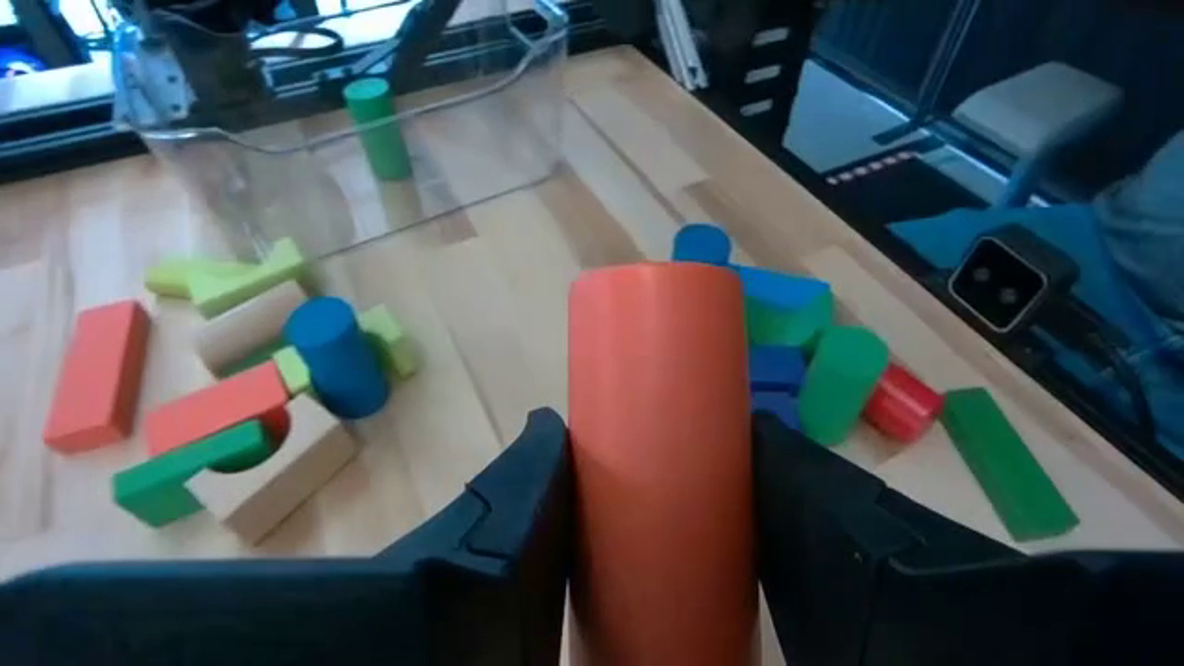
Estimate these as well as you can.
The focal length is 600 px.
At a constant speed, which of the red bar block near [901, 409] or the orange cylinder block near [663, 583] would the camera reach sooner if heading straight for it? -> the orange cylinder block
Imagine showing someone this image flipped left-to-right; which object would they see farther right, the long red block near [93, 409] or the red bar block near [901, 409]? -> the long red block
After trading the spots of the red bar block near [901, 409] and the orange cylinder block near [663, 583], which way would the red bar block near [901, 409] have moved in the picture, right or left? -> left
Which direction should a lid resting on the long red block near [93, 409] be shifted in the image to cover the orange cylinder block near [663, 583] instead, right or left? -> right
